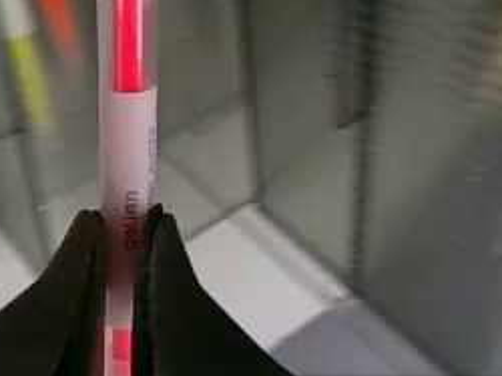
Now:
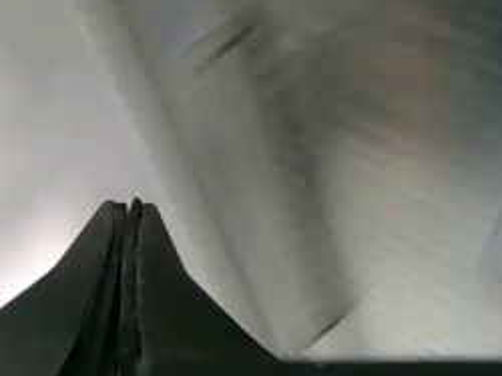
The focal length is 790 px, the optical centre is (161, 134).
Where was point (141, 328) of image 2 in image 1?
on the gripper
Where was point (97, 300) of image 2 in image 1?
on the gripper
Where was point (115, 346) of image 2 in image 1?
on the gripper
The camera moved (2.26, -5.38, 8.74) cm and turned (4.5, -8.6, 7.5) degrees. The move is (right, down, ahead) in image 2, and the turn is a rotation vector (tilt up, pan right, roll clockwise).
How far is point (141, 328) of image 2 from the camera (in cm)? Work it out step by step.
Match in image 1: it moves with the camera, so can't triangulate
Estimated depth ≈ 8.7 cm
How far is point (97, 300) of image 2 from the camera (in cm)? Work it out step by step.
Match in image 1: it moves with the camera, so can't triangulate
Estimated depth ≈ 9.6 cm
